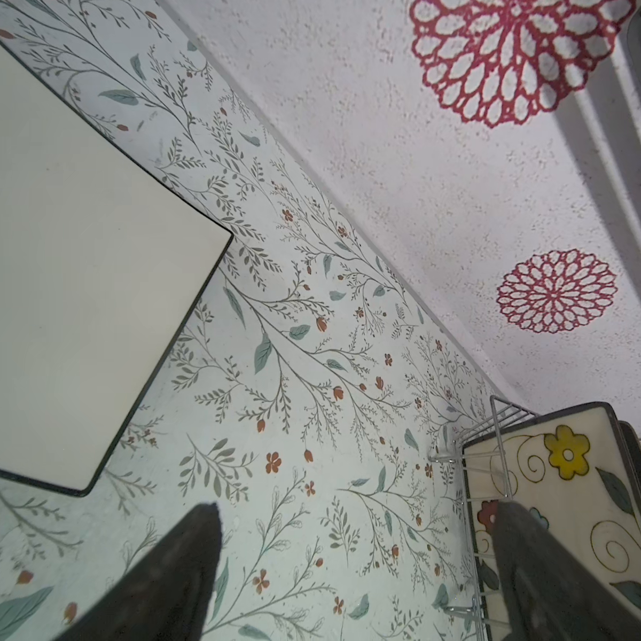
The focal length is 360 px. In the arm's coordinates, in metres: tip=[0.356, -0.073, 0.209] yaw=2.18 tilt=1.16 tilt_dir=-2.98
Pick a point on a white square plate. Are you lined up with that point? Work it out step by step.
White square plate: pixel (14, 250)
Spot straight below the gripper: (113, 532)
Offset right in the picture ≈ -0.099 m
Offset up in the picture ≈ 0.147 m
Picture right, in the arm's axes = (cos(yaw), sin(yaw)) = (cos(2.18), sin(2.18)) = (-0.572, 0.820)
Picture up, in the arm's axes = (-sin(yaw), cos(yaw)) = (-0.820, -0.572)
Move = offset right × picture right + offset up × picture up = -0.099 × (-0.572, 0.820) + 0.147 × (-0.820, -0.572) = (-0.064, -0.165) m
Target = tip + move = (0.356, -0.073) + (-0.064, -0.165) = (0.292, -0.238) m
Distance to move = √((-0.064)² + (-0.165)²) = 0.177 m
Lined up (within 0.02 m)? 0.177 ≥ 0.02, so no
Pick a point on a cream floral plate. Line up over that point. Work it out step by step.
Cream floral plate: pixel (557, 500)
Spot straight below the gripper: (113, 532)
Offset right in the picture ≈ 0.348 m
Offset up in the picture ≈ 0.023 m
Picture right, in the arm's axes = (cos(yaw), sin(yaw)) = (cos(2.18), sin(2.18)) = (-0.572, 0.820)
Picture up, in the arm's axes = (-sin(yaw), cos(yaw)) = (-0.820, -0.572)
Move = offset right × picture right + offset up × picture up = 0.348 × (-0.572, 0.820) + 0.023 × (-0.820, -0.572) = (-0.218, 0.272) m
Target = tip + move = (0.356, -0.073) + (-0.218, 0.272) = (0.138, 0.199) m
Distance to move = √((-0.218)² + 0.272²) = 0.349 m
Lined up already (within 0.02 m)? 0.349 ≥ 0.02, so no
